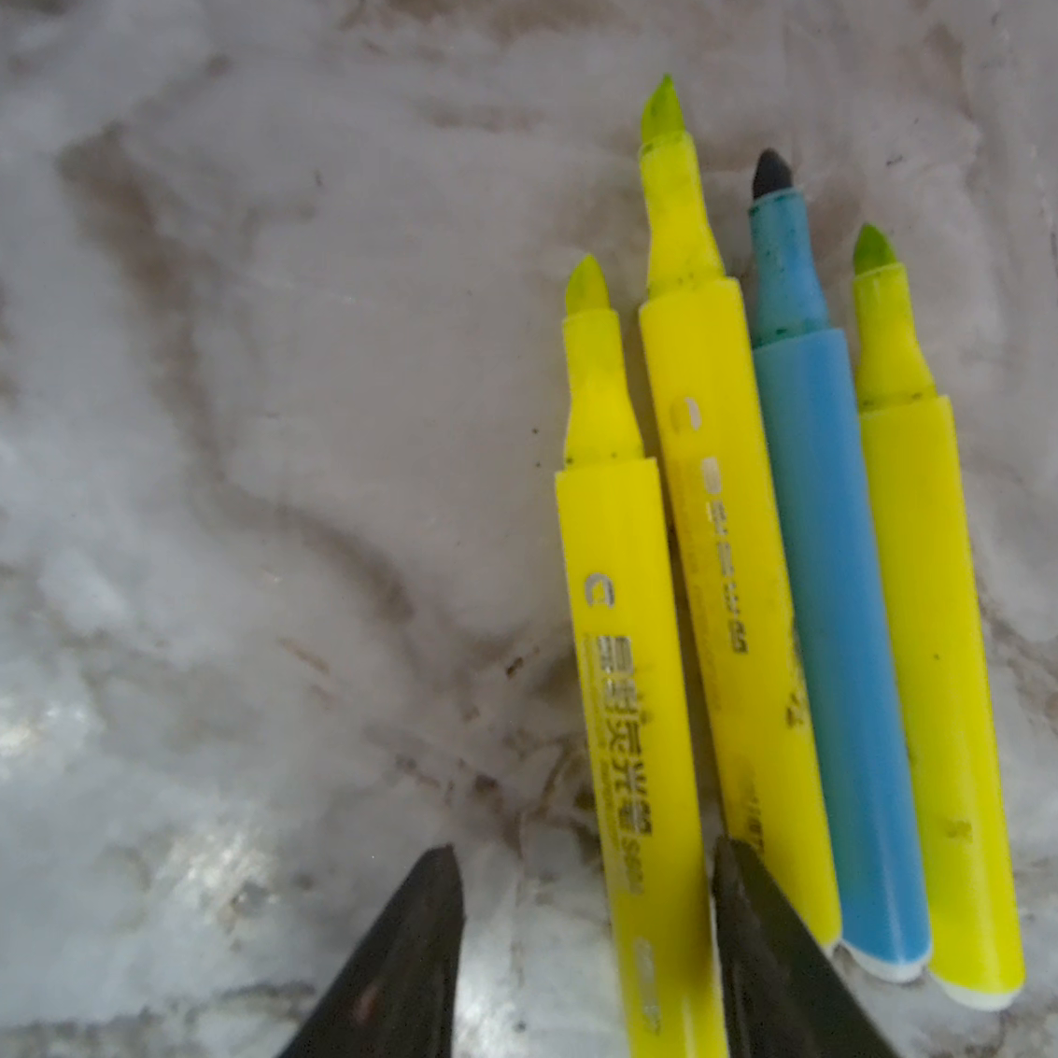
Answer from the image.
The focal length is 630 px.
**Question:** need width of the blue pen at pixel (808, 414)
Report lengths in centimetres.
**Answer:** 1.3 centimetres or so.

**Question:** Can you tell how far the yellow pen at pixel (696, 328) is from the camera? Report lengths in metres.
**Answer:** 0.087 metres, roughly.

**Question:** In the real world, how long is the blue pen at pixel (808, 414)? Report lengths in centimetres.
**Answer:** Best guess, 12.2 centimetres.

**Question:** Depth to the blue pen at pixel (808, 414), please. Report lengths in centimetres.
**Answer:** Looks like 9.2 centimetres.

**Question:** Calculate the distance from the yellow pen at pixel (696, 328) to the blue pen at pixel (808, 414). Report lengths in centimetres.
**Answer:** About 2.1 centimetres apart.

